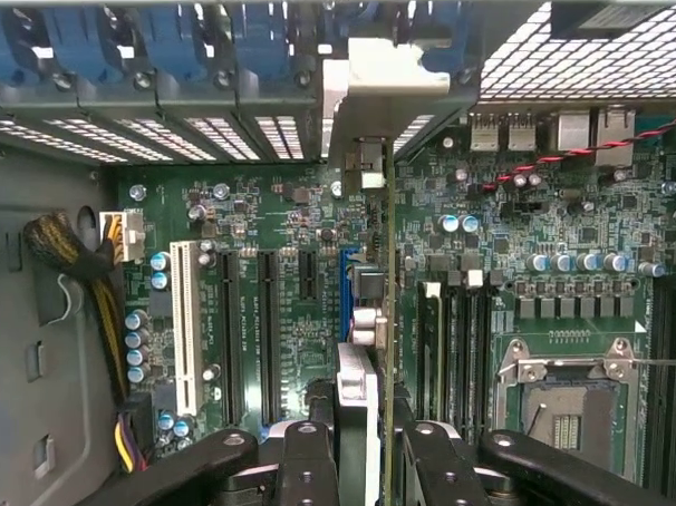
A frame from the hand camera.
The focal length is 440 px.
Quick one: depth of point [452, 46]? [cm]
9.9 centimeters from the camera.
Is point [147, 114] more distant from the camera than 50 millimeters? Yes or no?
yes
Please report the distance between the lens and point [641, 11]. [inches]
3.2 inches from the camera.
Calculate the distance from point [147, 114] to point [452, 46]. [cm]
It's about 8.0 centimeters.
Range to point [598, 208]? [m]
Around 0.224 meters.
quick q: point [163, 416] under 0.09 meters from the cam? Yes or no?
no
